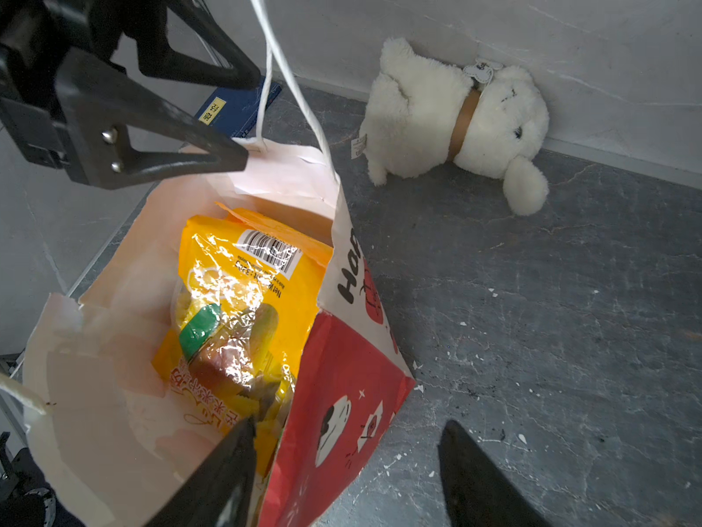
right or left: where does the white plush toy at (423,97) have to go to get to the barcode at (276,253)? left
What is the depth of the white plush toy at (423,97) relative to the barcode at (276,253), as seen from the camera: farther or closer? farther
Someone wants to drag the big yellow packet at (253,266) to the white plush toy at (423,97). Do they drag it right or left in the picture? right
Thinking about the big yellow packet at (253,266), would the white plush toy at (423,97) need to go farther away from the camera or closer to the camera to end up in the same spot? closer
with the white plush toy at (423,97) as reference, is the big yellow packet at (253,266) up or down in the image down
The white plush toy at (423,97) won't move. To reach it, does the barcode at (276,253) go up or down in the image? up
